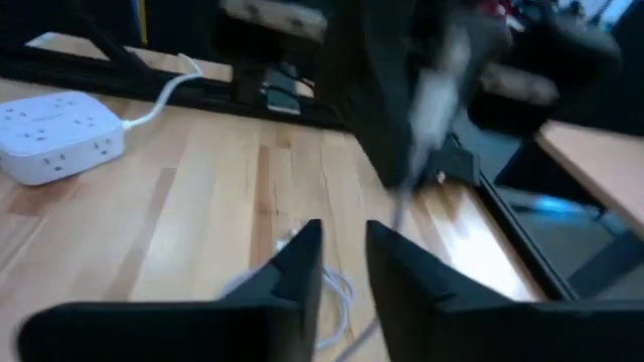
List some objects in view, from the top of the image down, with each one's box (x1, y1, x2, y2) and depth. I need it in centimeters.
white cable: [336, 27, 471, 362]; 11.6 cm
white cable: [123, 53, 203, 131]; 48.3 cm
white power strip: [0, 92, 124, 185]; 31.8 cm
white cable: [217, 266, 354, 349]; 32.2 cm

